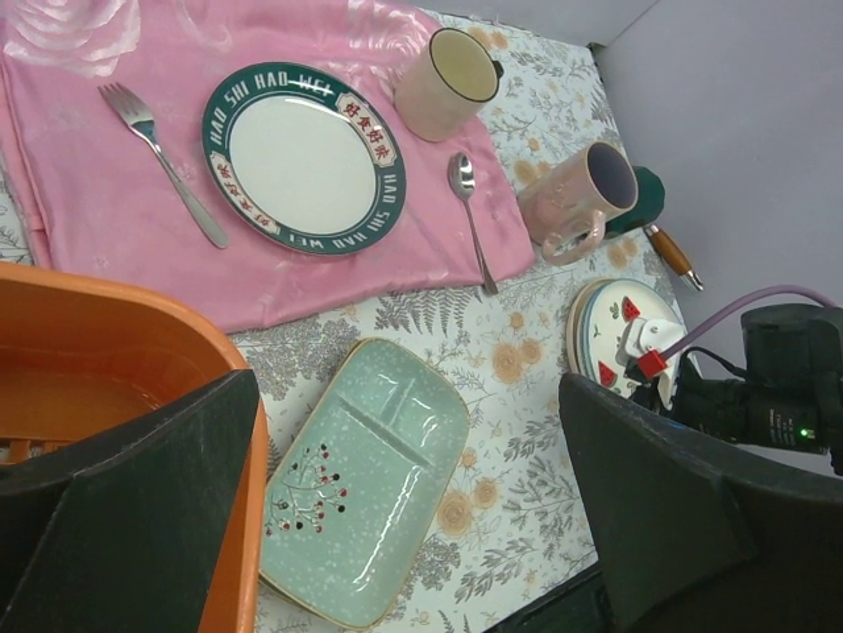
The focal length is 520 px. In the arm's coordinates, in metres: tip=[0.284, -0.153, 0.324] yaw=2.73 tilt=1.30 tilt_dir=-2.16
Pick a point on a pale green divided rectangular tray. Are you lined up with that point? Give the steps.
Pale green divided rectangular tray: pixel (356, 491)
Spot straight below the gripper: (199, 465)
Gap right in the picture ≈ 0.120 m
Gap up in the picture ≈ -0.014 m
Picture right, in the arm's axes = (cos(yaw), sin(yaw)) = (cos(2.73), sin(2.73)) = (-0.916, 0.400)
Picture up, in the arm's axes = (-sin(yaw), cos(yaw)) = (-0.400, -0.916)
Move = gap right × picture right + gap up × picture up = 0.120 × (-0.916, 0.400) + (-0.014) × (-0.400, -0.916) = (-0.104, 0.061) m
New position = tip + move = (0.284, -0.153) + (-0.104, 0.061) = (0.180, -0.092) m
Length of the move = √((-0.104)² + 0.061²) = 0.121 m
Lined up (within 0.02 m)? 0.121 ≥ 0.02, so no
